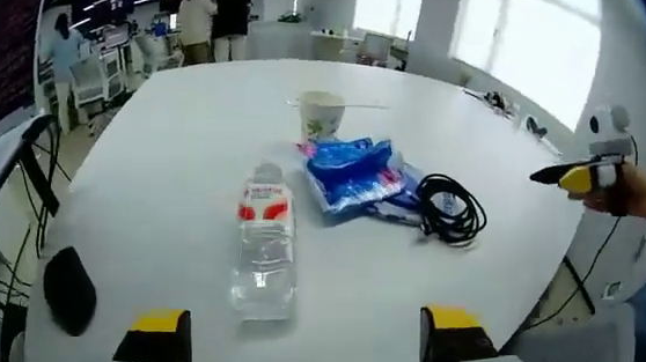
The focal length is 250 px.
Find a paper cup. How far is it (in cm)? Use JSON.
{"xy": [323, 108], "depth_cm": 33.2}
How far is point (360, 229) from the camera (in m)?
0.276
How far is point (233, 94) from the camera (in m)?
0.559
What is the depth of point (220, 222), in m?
0.260
